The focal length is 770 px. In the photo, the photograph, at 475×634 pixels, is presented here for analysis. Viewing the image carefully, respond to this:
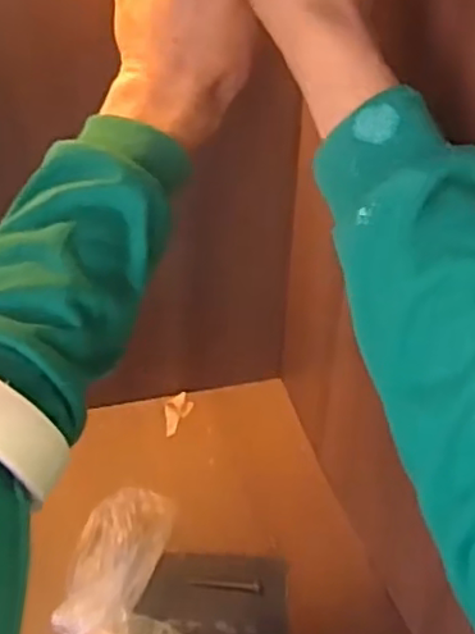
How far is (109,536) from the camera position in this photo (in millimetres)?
506

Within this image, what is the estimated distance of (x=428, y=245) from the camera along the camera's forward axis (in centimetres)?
28.2

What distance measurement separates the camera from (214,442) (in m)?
0.621

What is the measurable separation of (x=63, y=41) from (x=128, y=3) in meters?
0.087

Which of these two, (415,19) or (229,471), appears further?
(229,471)

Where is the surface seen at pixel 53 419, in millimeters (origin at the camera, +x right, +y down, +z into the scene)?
(-78, 44, 326)

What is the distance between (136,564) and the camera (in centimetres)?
48.3

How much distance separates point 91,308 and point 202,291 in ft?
0.819

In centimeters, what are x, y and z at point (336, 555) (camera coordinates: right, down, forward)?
(7.0, 16.9, 53.6)

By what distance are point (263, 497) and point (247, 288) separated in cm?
16.3

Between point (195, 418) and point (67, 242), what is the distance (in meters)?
0.311

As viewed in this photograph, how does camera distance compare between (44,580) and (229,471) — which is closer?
(44,580)

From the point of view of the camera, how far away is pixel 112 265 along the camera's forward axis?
1.210 feet

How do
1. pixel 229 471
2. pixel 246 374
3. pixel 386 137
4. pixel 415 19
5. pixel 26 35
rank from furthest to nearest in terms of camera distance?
pixel 246 374 → pixel 229 471 → pixel 26 35 → pixel 415 19 → pixel 386 137

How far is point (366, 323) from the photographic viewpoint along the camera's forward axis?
0.315 metres

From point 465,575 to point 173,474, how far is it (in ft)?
1.127

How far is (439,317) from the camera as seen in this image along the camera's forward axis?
0.911ft

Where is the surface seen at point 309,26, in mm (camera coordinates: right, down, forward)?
(30, -121, 326)

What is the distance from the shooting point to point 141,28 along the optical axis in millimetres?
401

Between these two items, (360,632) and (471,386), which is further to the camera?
(360,632)

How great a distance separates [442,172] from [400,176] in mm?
16

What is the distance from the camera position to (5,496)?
308 mm

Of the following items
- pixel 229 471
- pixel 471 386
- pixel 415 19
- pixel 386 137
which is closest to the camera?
pixel 471 386
